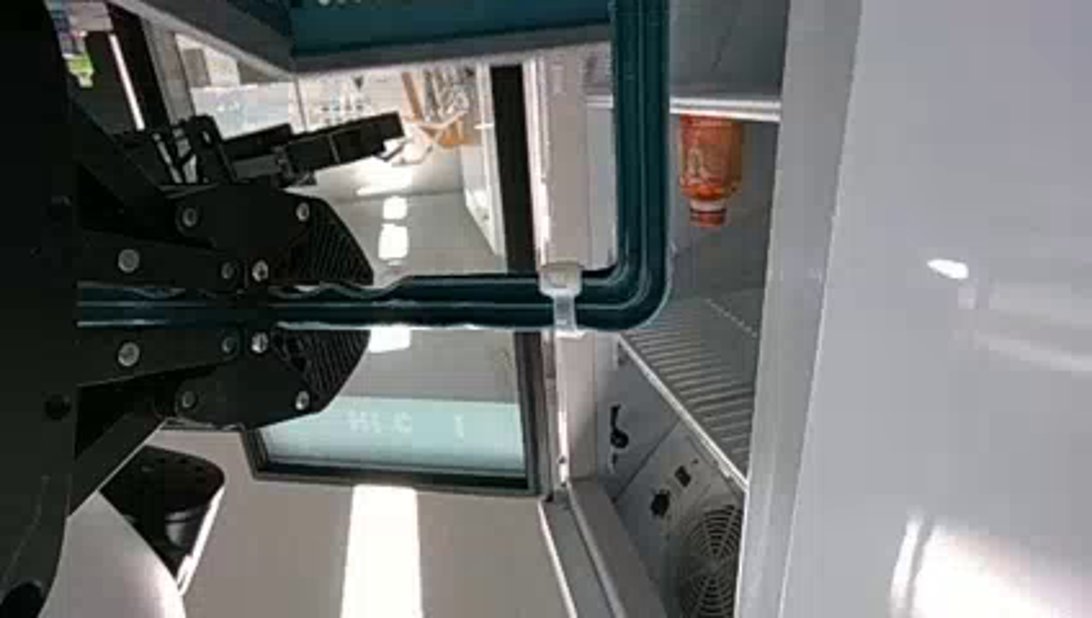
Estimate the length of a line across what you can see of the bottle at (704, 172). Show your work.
True span ≈ 5.9 cm
Opposite edges: (681, 172), (740, 172)
Span in pixels = 740 − 681 = 59 px
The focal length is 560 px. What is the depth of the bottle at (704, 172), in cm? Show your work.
Depth = focal length × true span / span in pixels = 560 × 5.9 / 59 = 56.0 cm
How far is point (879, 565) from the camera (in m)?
0.273
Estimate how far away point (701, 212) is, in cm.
59.1
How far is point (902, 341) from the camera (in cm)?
23.4
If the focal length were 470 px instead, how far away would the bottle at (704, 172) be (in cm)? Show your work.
Depth = focal length × true span / span in pixels = 470 × 5.9 / 59 = 47.0 cm
